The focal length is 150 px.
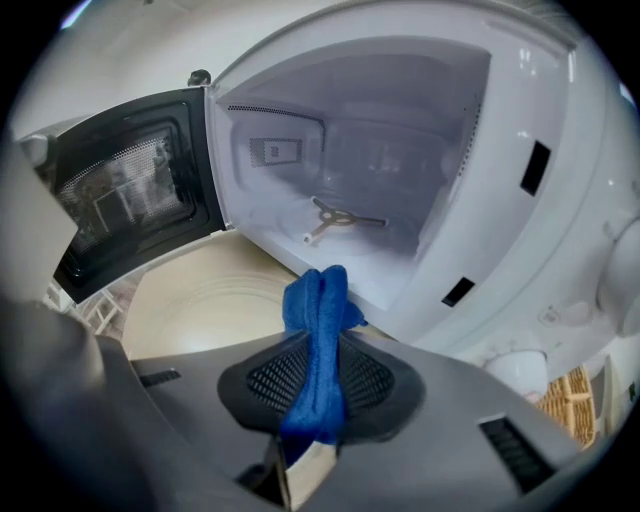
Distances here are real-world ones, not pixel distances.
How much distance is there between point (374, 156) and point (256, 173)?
246mm

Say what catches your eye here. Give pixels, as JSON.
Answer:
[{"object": "cloth", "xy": [316, 301]}]

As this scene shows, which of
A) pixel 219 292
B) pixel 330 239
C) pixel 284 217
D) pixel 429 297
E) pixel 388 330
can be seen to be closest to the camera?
pixel 429 297

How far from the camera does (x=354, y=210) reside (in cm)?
29.1

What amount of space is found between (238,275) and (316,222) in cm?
14.6

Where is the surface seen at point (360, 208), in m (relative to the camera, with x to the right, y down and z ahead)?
(0.078, -0.101, 0.301)

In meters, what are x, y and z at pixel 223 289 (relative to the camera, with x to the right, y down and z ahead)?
(-0.128, 0.042, 0.172)

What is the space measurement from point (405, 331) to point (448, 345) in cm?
4.0

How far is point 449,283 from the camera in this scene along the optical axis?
7.6 cm

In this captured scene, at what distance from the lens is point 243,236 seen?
257 mm

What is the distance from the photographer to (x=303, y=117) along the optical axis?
0.244 metres

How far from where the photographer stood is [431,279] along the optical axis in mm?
83

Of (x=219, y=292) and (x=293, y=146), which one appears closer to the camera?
(x=219, y=292)

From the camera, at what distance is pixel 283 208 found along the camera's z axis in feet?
0.939

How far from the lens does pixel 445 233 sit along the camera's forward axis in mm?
68

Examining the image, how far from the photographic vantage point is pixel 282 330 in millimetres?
145

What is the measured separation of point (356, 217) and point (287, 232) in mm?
131

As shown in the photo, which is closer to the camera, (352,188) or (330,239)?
(330,239)
